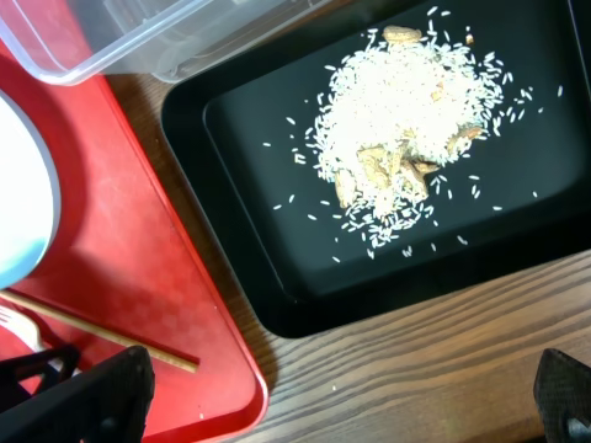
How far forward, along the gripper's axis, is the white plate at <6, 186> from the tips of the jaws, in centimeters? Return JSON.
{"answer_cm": 22}

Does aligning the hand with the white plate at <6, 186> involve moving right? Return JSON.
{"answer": false}

